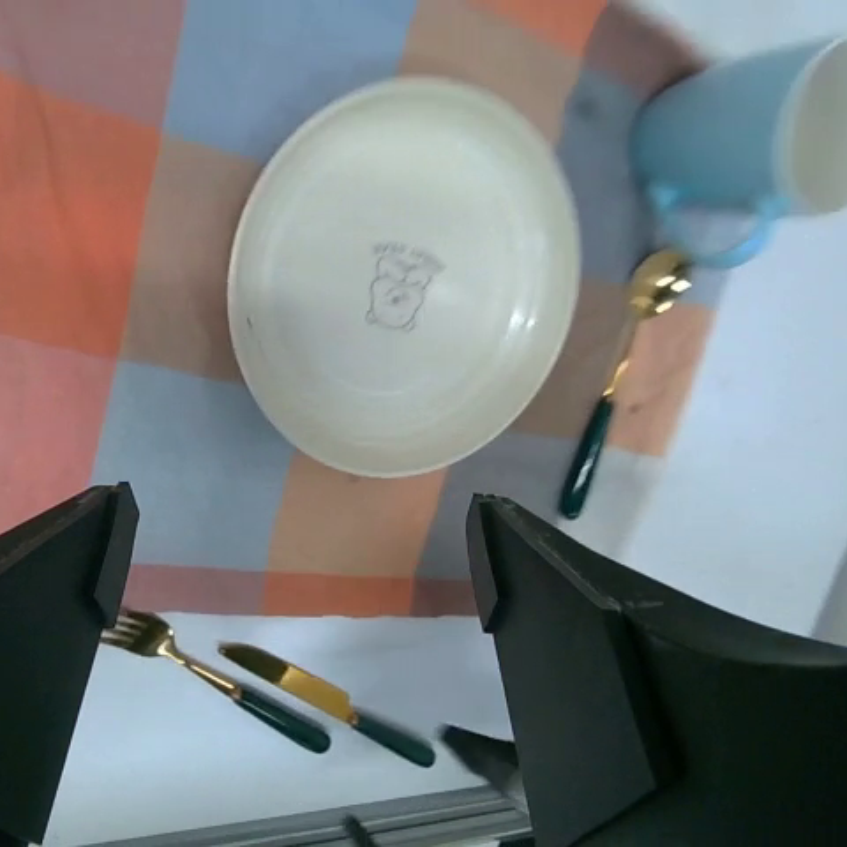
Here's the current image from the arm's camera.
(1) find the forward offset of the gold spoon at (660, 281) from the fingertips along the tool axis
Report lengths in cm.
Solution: 26.1 cm.
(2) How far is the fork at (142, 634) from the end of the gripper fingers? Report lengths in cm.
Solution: 26.6 cm.
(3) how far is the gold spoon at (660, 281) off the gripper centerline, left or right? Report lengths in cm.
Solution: 21.1 cm to the right.
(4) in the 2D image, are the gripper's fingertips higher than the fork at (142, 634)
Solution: Yes.
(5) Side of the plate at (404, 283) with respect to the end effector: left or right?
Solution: Right.
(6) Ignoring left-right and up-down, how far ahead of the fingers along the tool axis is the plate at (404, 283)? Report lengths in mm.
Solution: 215 mm.
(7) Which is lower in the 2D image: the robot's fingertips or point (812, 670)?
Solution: Point (812, 670).
